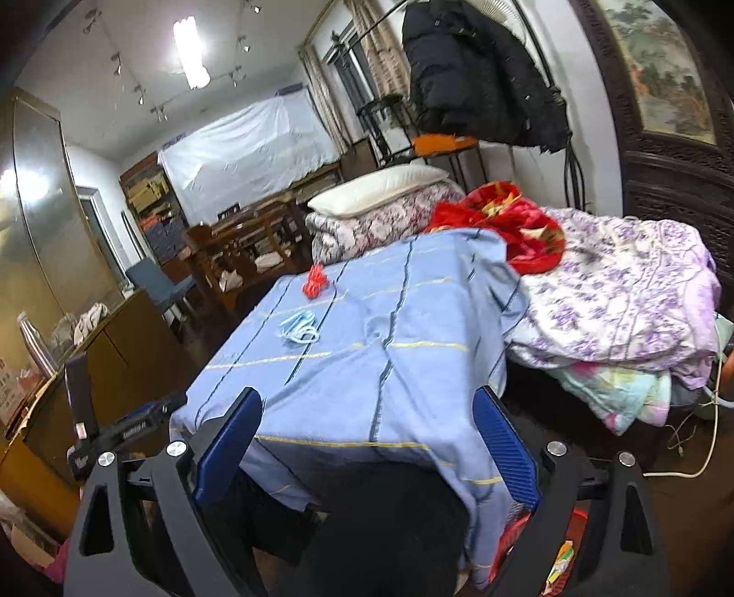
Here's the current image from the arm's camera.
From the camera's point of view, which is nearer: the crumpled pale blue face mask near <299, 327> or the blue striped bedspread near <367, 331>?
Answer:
blue striped bedspread
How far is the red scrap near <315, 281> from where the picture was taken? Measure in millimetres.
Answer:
596
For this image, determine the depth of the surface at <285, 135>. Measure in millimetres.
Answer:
2836
